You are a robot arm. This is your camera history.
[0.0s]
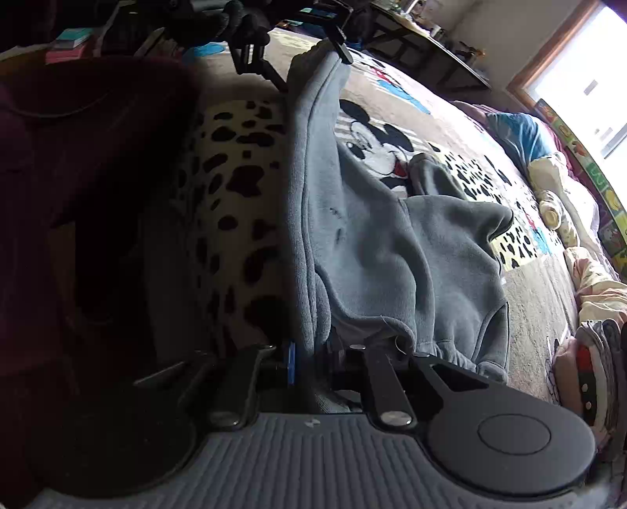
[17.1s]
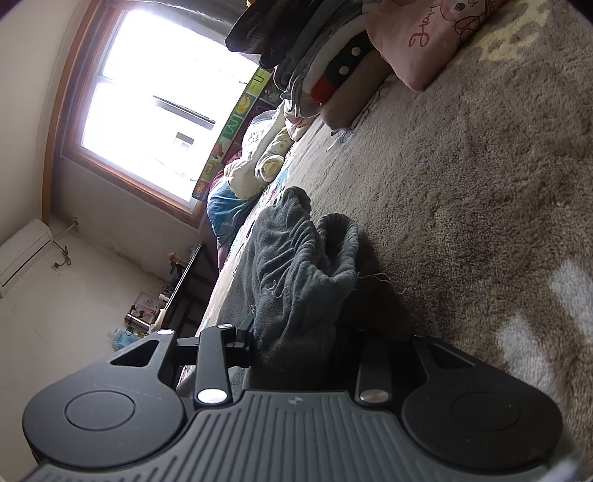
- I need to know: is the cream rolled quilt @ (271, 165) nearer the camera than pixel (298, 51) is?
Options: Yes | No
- No
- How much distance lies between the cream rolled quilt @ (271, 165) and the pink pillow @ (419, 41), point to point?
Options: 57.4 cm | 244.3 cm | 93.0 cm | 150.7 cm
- 93.0 cm
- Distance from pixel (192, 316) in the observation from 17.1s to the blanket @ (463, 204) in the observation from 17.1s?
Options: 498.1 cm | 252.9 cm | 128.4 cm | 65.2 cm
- 252.9 cm
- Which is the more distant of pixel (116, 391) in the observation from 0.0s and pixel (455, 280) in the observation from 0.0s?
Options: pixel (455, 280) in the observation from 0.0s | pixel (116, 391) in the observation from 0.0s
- pixel (455, 280) in the observation from 0.0s
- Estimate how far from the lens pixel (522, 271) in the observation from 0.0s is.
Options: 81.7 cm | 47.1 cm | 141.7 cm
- 47.1 cm
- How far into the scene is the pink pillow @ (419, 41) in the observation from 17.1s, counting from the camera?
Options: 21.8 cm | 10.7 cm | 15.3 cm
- 15.3 cm
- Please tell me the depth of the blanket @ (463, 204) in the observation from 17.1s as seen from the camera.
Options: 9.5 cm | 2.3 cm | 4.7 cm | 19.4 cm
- 9.5 cm
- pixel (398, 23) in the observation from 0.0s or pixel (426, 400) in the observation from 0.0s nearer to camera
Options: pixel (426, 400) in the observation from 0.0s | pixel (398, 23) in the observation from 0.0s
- pixel (426, 400) in the observation from 0.0s
